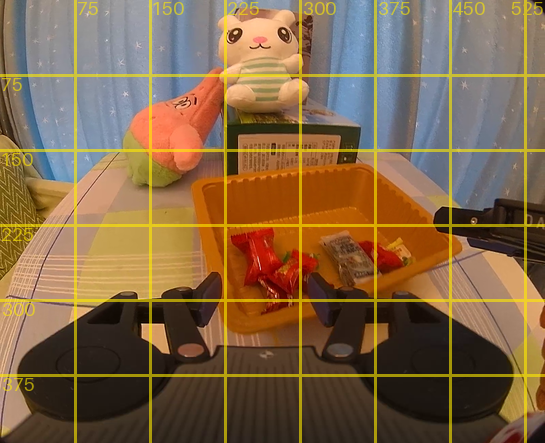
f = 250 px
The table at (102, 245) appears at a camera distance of 0.297 metres.
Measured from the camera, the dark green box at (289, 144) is 0.351 metres away.
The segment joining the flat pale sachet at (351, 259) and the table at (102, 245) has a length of 0.322 metres.
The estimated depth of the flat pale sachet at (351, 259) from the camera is 0.275 metres.
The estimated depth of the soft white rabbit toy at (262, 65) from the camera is 0.316 metres.
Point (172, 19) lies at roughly 0.524 metres from the camera.
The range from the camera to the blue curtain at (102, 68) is 0.615 metres.
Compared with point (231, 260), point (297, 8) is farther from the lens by 0.162 metres.
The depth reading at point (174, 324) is 0.071 metres.
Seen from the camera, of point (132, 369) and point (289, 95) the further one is point (289, 95).
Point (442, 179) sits 0.703 metres from the camera.
